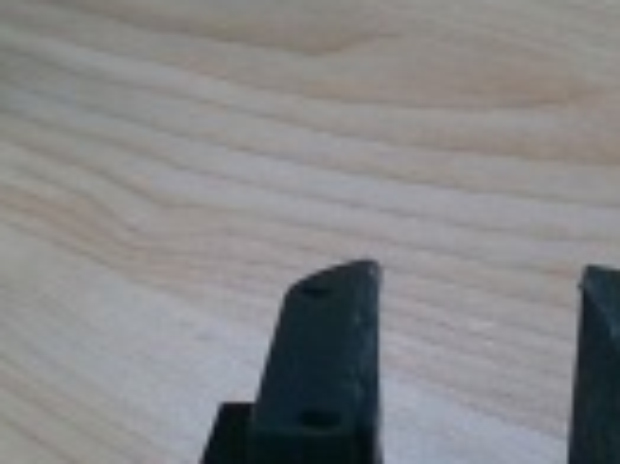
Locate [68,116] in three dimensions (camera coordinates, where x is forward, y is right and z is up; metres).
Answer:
(0.235, -0.053, 0.025)

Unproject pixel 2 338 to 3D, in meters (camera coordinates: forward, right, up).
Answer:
(0.189, -0.055, -0.019)

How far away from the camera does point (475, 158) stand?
206mm

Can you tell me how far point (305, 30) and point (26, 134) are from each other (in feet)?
0.22

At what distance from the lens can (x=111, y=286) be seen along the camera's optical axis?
19.5 centimetres

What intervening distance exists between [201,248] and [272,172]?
0.02 m

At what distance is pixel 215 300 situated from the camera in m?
0.19

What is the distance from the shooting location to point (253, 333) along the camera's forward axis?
18.2 centimetres

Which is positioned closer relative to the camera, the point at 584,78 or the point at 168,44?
the point at 584,78

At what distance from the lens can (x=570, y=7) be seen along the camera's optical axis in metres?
0.24

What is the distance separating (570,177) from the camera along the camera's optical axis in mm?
198

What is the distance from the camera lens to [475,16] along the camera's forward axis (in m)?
0.24

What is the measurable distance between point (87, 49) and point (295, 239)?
8.7 cm

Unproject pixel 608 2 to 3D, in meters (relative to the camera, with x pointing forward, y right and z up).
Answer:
(0.238, 0.069, 0.053)

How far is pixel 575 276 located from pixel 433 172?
3.9 centimetres

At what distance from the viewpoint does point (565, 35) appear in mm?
231

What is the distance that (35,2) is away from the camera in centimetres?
27.2

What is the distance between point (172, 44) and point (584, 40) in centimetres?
9.5

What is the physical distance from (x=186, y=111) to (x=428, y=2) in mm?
64
